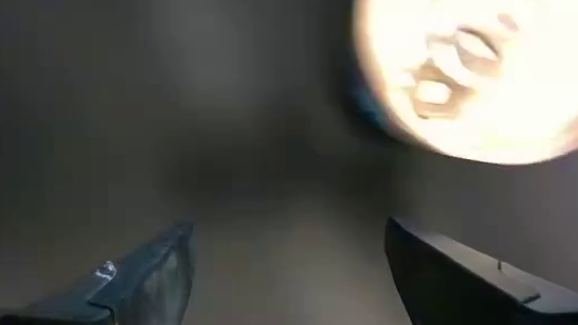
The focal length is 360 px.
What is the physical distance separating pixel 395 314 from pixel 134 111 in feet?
0.510

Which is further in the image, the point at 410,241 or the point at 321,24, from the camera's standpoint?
the point at 321,24

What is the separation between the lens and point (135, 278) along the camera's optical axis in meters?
0.066

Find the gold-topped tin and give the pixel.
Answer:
(489, 66)

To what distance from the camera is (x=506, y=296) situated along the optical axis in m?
0.063

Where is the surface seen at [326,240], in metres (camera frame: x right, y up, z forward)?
(0.017, -0.036, 0.168)

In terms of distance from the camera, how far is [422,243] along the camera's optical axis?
0.087 m

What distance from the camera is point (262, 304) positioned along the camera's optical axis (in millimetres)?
170

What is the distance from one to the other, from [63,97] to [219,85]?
0.238 feet

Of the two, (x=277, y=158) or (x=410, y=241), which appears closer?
(x=410, y=241)

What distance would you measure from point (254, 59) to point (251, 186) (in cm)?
5.7

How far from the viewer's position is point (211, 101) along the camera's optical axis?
0.525ft

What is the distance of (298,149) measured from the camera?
0.164 m

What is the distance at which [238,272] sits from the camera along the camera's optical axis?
168 mm

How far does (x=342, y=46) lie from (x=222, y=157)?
71 mm

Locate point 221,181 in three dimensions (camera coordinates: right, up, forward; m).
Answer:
(-0.031, -0.009, 0.164)

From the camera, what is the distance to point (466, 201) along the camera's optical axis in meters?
0.167
